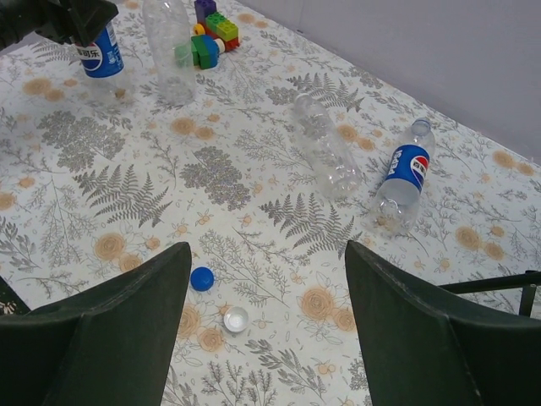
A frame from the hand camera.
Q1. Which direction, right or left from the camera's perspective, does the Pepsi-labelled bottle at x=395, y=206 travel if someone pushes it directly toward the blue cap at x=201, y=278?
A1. left

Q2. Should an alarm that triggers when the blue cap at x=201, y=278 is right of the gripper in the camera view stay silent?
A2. yes

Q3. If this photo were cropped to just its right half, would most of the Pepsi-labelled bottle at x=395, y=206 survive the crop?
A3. yes

